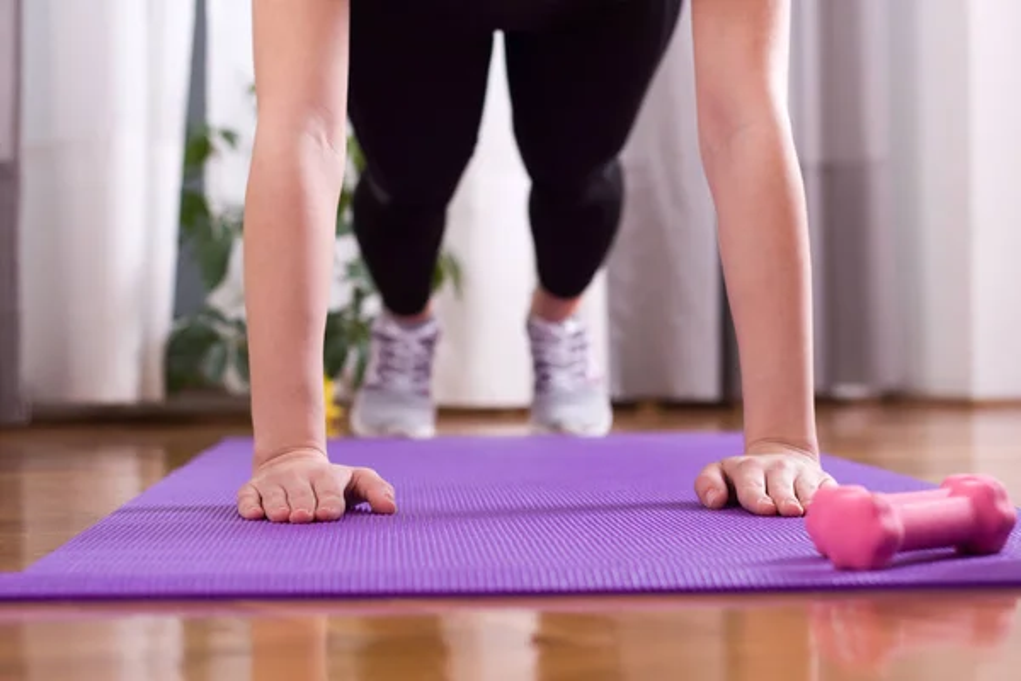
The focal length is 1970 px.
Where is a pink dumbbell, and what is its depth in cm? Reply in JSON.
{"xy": [909, 521], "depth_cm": 137.1}
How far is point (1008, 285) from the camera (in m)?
3.28
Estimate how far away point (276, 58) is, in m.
1.62
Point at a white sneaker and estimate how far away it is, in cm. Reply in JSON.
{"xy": [397, 382], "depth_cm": 247.7}
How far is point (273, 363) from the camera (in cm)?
157.9
